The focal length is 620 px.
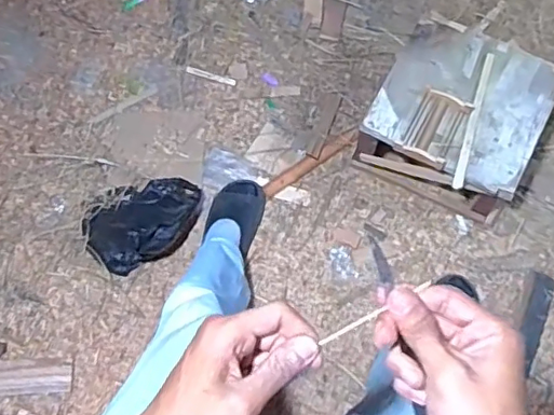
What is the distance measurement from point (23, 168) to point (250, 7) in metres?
0.62

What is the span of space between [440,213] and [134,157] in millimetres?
644

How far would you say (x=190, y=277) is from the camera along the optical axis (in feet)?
3.19

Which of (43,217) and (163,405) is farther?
(43,217)

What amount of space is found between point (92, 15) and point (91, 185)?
16.35 inches

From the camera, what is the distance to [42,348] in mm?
1122

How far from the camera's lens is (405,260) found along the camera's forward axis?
1.26 metres

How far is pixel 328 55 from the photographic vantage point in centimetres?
140.4

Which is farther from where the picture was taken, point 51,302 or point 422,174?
point 422,174

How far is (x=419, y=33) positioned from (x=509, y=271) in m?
0.50

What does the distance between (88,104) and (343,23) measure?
0.61 m

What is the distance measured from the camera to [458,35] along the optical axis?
4.001 feet

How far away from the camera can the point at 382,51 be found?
1.42 meters

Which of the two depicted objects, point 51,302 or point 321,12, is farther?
point 321,12

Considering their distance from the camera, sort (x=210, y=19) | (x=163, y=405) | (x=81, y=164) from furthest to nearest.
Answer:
(x=210, y=19), (x=81, y=164), (x=163, y=405)

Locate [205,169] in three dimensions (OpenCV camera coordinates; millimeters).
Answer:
(-149, -80, 1283)

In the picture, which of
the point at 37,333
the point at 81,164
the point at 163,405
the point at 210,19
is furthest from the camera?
the point at 210,19

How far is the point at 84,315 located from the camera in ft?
3.81

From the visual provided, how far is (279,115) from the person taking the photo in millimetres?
1346

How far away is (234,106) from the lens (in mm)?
1346

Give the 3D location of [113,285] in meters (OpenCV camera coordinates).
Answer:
(-0.314, 0.149, 1.183)

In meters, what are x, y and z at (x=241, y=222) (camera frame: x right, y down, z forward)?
(-0.072, 0.029, 1.228)

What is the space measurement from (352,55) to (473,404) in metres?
1.16
